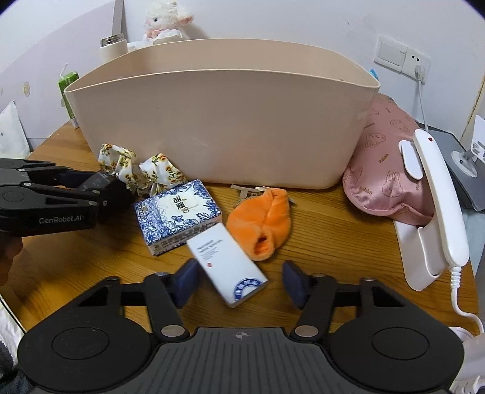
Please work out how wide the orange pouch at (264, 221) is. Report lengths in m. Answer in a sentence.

The true width of the orange pouch at (264, 221) is 0.051 m.

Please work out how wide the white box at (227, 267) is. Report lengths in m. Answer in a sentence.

The true width of the white box at (227, 267) is 0.030 m.

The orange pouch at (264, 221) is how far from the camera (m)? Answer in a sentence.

The estimated depth of the orange pouch at (264, 221) from the camera is 0.166 m.

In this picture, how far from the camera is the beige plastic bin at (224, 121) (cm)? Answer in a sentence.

The beige plastic bin at (224, 121) is at a depth of 15.9 cm.

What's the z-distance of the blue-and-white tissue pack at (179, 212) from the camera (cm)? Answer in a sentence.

Along the camera's viewing axis, the blue-and-white tissue pack at (179, 212) is 17.3 cm out.

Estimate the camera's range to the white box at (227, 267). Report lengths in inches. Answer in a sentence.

The white box at (227, 267) has a depth from the camera of 5.9 in.

